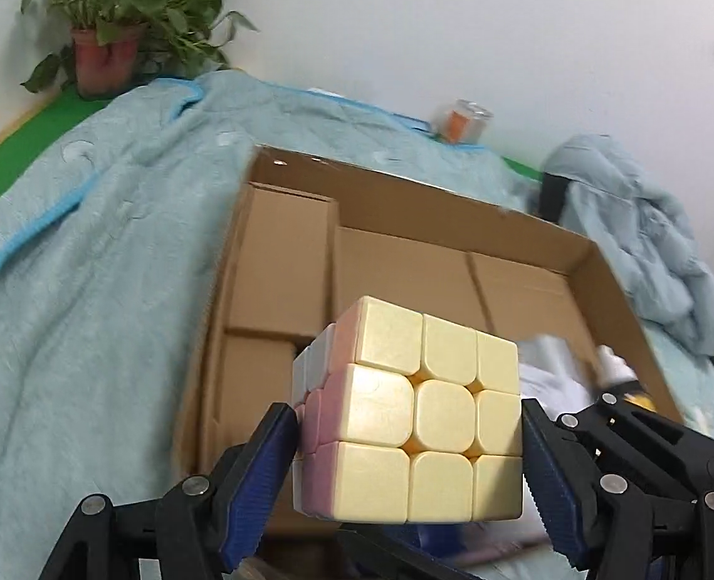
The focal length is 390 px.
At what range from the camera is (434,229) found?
0.454m

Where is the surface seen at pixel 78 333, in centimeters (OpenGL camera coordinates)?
(-23.3, -3.2, -25.8)

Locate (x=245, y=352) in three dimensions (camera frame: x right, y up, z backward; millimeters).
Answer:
(-78, -43, -259)

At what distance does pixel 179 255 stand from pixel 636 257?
2.130ft

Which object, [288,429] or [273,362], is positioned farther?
[273,362]

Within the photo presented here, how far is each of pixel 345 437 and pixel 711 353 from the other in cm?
79.1

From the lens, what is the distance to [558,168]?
61.3 centimetres

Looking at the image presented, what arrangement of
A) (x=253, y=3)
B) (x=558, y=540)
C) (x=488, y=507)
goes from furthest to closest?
(x=253, y=3), (x=488, y=507), (x=558, y=540)

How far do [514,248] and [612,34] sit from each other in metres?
0.744

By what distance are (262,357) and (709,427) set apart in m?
0.686

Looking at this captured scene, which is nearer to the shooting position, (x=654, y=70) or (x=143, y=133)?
(x=143, y=133)

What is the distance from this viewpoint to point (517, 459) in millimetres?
102

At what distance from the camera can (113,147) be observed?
0.383 meters

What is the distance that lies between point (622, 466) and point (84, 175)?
0.507 meters

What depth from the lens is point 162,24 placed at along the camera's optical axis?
476 mm

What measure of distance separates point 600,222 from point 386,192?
0.374 m

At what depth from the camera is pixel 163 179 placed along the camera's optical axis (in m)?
0.420

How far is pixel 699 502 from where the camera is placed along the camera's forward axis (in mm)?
51

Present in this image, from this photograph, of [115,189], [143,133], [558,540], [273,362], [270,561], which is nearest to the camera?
[558,540]

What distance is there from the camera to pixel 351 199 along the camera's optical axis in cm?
41.6

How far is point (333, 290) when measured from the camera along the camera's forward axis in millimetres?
288

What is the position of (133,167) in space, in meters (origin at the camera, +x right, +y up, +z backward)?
(-0.260, 0.140, -0.373)

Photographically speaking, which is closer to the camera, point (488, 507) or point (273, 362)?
point (488, 507)
